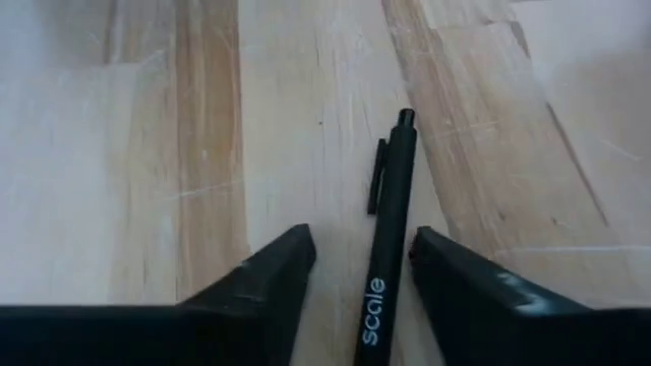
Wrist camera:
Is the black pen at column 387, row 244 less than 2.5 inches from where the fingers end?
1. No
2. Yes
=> 2
